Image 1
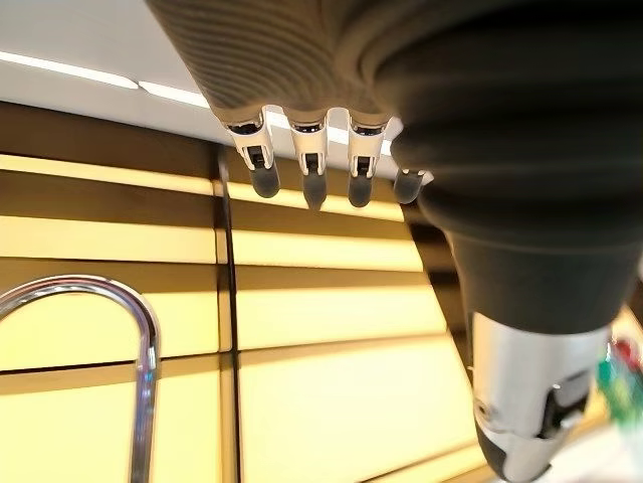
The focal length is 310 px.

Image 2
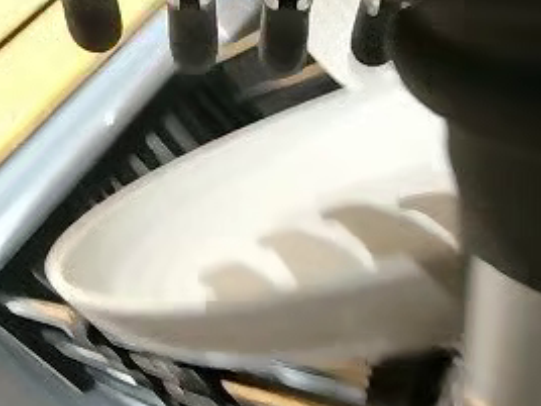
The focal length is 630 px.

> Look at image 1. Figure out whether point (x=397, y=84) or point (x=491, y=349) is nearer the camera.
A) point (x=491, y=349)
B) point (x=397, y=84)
B)
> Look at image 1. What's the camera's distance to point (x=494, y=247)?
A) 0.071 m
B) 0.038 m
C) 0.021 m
A)
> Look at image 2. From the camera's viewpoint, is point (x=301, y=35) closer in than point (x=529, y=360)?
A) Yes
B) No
B)
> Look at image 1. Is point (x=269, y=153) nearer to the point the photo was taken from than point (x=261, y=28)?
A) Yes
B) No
B)
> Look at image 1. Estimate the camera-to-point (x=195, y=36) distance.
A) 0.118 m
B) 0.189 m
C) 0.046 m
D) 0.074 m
D)
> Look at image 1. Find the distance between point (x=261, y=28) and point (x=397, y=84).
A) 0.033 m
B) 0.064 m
A)
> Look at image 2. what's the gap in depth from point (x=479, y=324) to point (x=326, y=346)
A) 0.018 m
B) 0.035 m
B)
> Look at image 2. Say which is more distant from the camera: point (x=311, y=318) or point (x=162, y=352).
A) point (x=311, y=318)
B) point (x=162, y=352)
B)
